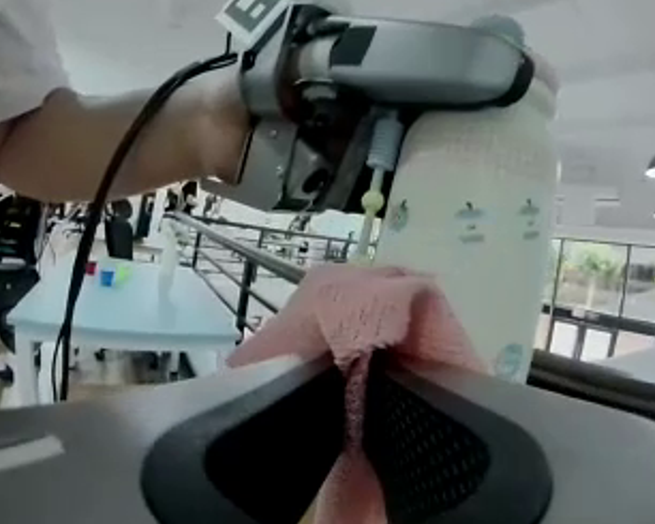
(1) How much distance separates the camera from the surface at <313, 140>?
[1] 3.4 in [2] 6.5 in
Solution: 2
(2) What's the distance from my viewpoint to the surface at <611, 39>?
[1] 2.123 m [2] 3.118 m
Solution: 1
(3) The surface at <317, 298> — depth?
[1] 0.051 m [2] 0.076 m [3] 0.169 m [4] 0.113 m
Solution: 4
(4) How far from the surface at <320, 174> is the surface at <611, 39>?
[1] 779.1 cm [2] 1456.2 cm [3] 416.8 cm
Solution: 3
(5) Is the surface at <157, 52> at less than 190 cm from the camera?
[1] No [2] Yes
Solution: 1
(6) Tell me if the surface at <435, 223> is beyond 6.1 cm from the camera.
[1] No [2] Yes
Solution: 2
